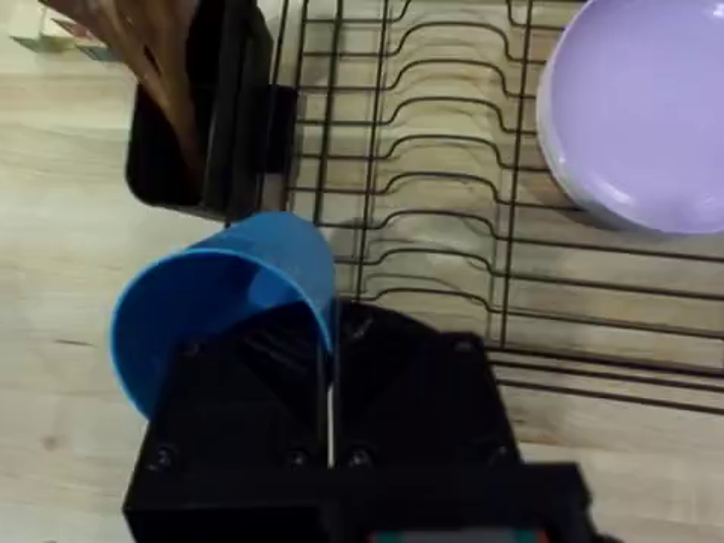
Give me the depth of the spot at (x=659, y=403). In inches, please. Leave out the unit.
=> 16.7
the spot at (x=637, y=432) further than 30 inches from cam
Write 1 for yes and 0 for no.
=> 0
Is the spot at (x=681, y=169) less than 7 inches from the camera? Write 1 for yes and 0 for no.
=> 0
Let me know the depth of the spot at (x=392, y=29). In inches, please. Leave out the unit.
=> 17.6
What's the depth to the spot at (x=380, y=281), in inches? Leave out the unit.
=> 17.2
